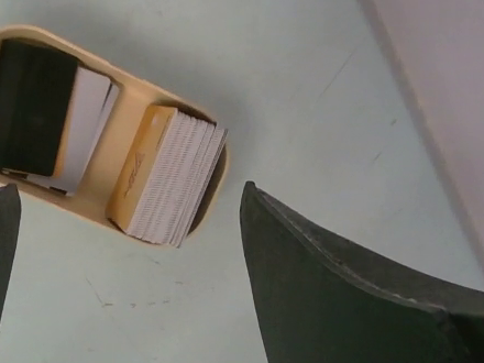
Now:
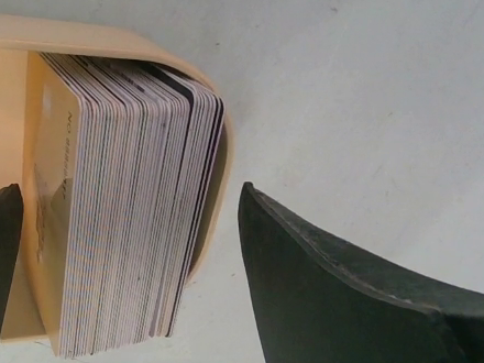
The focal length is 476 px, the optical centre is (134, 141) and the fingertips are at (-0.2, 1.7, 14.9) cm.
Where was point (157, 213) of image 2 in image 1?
[186, 183]
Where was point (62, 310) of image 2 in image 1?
[134, 212]
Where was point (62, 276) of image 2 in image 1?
[136, 203]
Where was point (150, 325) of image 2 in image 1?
[171, 236]
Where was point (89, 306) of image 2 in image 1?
[145, 219]
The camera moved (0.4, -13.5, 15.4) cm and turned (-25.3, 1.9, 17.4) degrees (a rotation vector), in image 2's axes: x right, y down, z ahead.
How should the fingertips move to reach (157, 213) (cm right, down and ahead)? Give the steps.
In image 1: (186, 183)
Lens distortion: small
With the camera's turn undone = (186, 183) rotated by (25.3, -1.9, -17.4) degrees = (150, -48)
Parallax in y = -48 - 213 = -261 px
Pixels from centre = -48 - 141 = -189 px
Depth = (focal length × move down - pixels from centre × move ahead) / parallax = (476 × (-13.5) - (-189) × 15.4) / (-261) = (-6426 - (-2910.6)) / (-261) = -3515.4 / (-261) = 13.5 cm
Right of the camera = (x - centre x) × depth / focal length = (157 - 134) × 13.5 / 476 = 0.7 cm
Down from the camera = (y - centre y) × depth / focal length = (213 - 141) × 13.5 / 476 = 2.0 cm
Offset = (right, down, depth) - fingertips = (0.7, 2.0, 13.5) - (-0.2, 1.7, 14.9) = (0.9, 0.3, -1.4) cm
Would the fingertips close on that exact spot? yes
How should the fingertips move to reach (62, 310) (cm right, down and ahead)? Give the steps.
In image 1: (134, 212)
Lens distortion: small
With the camera's turn undone = (134, 212) rotated by (25.3, -1.9, -17.4) degrees = (107, 0)
Parallax in y = 0 - 310 = -310 px
Pixels from centre = 0 - 141 = -141 px
Depth = (focal length × move down - pixels from centre × move ahead) / parallax = (476 × (-13.5) - (-141) × 15.4) / (-310) = (-6426 - (-2171.4)) / (-310) = -4254.6 / (-310) = 13.7 cm
Right of the camera = (x - centre x) × depth / focal length = (62 - 134) × 13.7 / 476 = -2.1 cm
Down from the camera = (y - centre y) × depth / focal length = (310 - 141) × 13.7 / 476 = 4.9 cm
Offset = (right, down, depth) - fingertips = (-2.1, 4.9, 13.7) - (-0.2, 1.7, 14.9) = (-1.9, 3.2, -1.2) cm
Would the fingertips close on that exact spot? maybe
